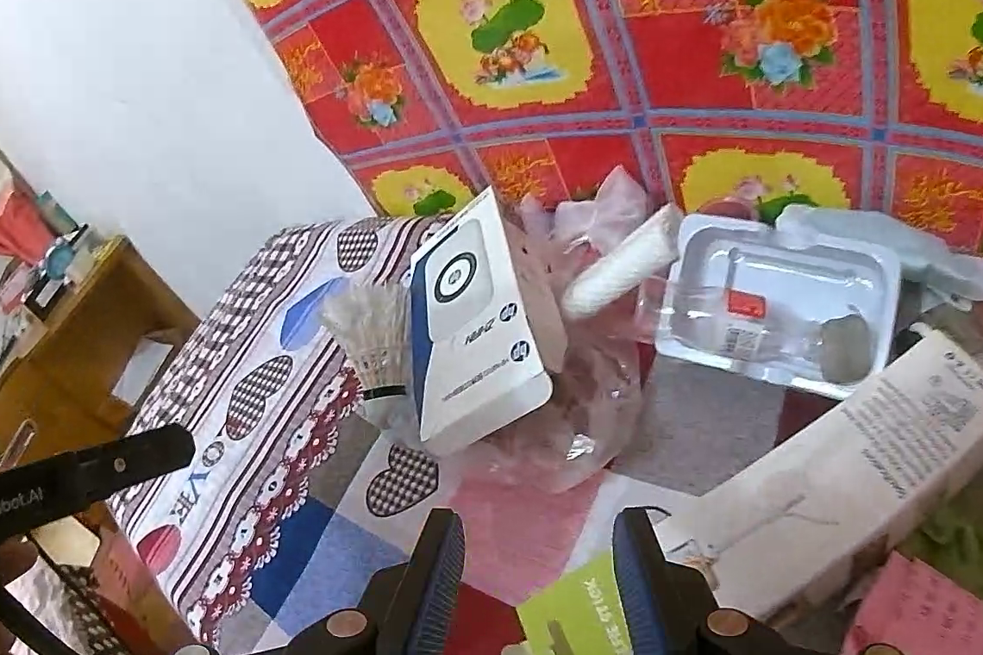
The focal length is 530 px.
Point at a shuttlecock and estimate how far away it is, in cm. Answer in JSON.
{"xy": [369, 335], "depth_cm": 29.7}
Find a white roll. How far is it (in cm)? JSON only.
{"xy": [628, 266], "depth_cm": 26.3}
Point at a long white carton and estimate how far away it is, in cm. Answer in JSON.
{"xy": [869, 464], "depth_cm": 16.4}
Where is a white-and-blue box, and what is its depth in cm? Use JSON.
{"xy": [472, 344], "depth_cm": 26.0}
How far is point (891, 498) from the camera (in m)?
0.154
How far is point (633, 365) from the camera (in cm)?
27.7
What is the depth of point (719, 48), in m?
0.235
